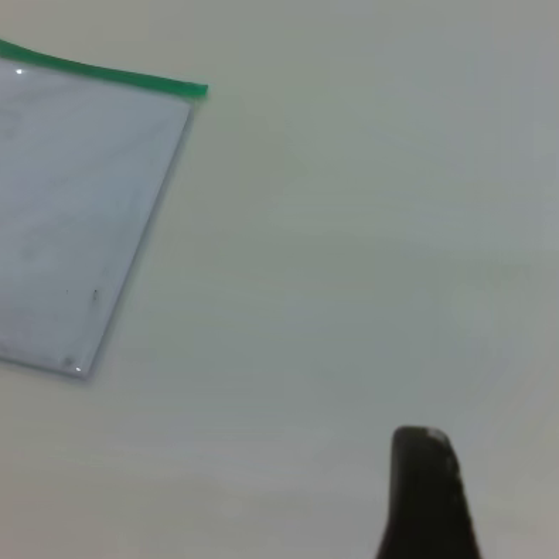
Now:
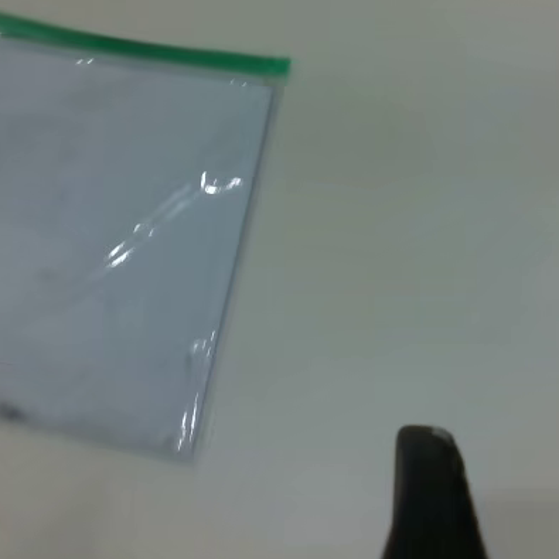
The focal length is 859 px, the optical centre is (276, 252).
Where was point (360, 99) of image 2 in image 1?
[261, 118]
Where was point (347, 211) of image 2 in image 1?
[244, 197]
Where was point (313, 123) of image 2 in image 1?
[221, 131]
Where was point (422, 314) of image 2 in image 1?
[301, 277]
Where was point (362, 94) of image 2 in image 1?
[263, 115]
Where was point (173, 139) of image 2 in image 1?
[100, 131]
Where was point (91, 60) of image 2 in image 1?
[31, 70]
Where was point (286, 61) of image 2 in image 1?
[205, 86]
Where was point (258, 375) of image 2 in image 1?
[155, 315]
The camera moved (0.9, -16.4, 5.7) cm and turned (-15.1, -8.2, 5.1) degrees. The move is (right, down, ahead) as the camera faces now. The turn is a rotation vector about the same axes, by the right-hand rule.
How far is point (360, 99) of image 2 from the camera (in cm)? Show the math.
Match in image 1: (261, 118)
Lens distortion: small
Corrected for the turn = (261, 118) rotated by (15.1, 8.2, -5.1) degrees = (365, -136)
Disparity in y = -136 - 99 = -235 px
Pixels from centre = -136 - 252 = -388 px
Depth = (focal length × move down - pixels from centre × move ahead) / disparity = (859 × (-16.4) - (-388) × 5.7) / (-235) = (-14087.6 - (-2211.6)) / (-235) = -11876 / (-235) = 50.5 cm
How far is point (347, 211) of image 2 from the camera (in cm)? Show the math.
Match in image 1: (244, 197)
Lens distortion: small
Corrected for the turn = (244, 197) rotated by (15.1, 8.2, -5.1) degrees = (354, -43)
Disparity in y = -43 - 211 = -254 px
Pixels from centre = -43 - 252 = -295 px
Depth = (focal length × move down - pixels from centre × move ahead) / disparity = (859 × (-16.4) - (-295) × 5.7) / (-254) = (-14087.6 - (-1681.5)) / (-254) = -12406.1 / (-254) = 48.8 cm
